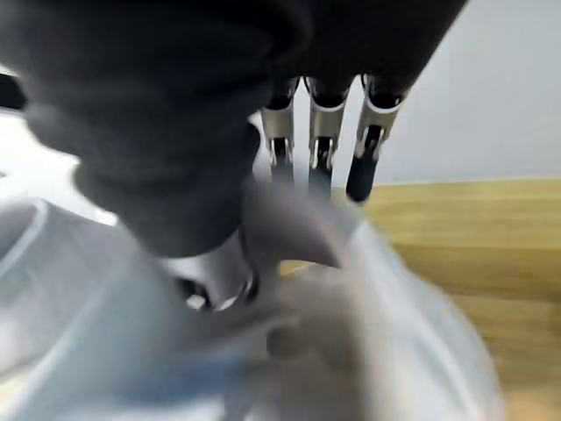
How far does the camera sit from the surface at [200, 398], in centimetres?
6.6 cm
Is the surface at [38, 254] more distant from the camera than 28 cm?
No
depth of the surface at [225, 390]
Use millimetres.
72 mm
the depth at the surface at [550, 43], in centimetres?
14.2 cm
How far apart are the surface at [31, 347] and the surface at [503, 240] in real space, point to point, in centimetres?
24.0 cm
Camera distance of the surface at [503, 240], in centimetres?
14.9 cm
